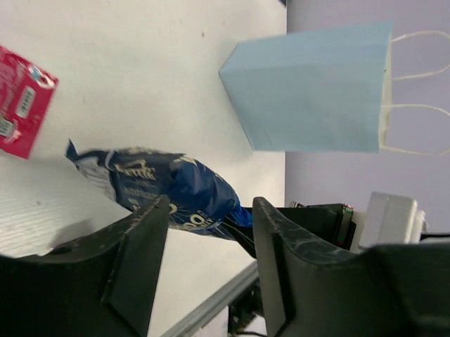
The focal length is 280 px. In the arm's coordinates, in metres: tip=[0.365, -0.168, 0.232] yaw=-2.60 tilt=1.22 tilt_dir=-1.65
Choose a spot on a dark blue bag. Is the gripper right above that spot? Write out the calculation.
Dark blue bag: pixel (136, 175)
Spot straight below the gripper: (30, 186)
Error right in the image ≈ 0.015 m
Error up in the image ≈ 0.013 m
Image right, in the arm's axes = (cos(yaw), sin(yaw)) = (cos(-2.60), sin(-2.60)) = (-0.857, -0.516)
Image up, in the arm's axes = (-sin(yaw), cos(yaw)) = (0.516, -0.857)
Move = error right * image right + error up * image up = 0.015 * (-0.857, -0.516) + 0.013 * (0.516, -0.857) = (-0.006, -0.019) m
Goal = tip + move = (0.365, -0.168) + (-0.006, -0.019) = (0.359, -0.187) m
Distance to move = sqrt((-0.006)^2 + (-0.019)^2) = 0.01992 m
Lined up (within 0.02 m)? 0.01992 < 0.02, so yes
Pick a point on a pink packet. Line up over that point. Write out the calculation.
Pink packet: pixel (27, 87)
Spot straight below the gripper: (30, 186)
Error right in the image ≈ -0.006 m
Error up in the image ≈ 0.093 m
Image right, in the arm's axes = (cos(yaw), sin(yaw)) = (cos(-2.60), sin(-2.60)) = (-0.857, -0.516)
Image up, in the arm's axes = (-sin(yaw), cos(yaw)) = (0.516, -0.857)
Move = error right * image right + error up * image up = -0.006 * (-0.857, -0.516) + 0.093 * (0.516, -0.857) = (0.053, -0.077) m
Goal = tip + move = (0.365, -0.168) + (0.053, -0.077) = (0.418, -0.245) m
Distance to move = sqrt(0.053^2 + (-0.077)^2) = 0.093 m
Already lined up (within 0.02 m)? 0.093 >= 0.02, so no
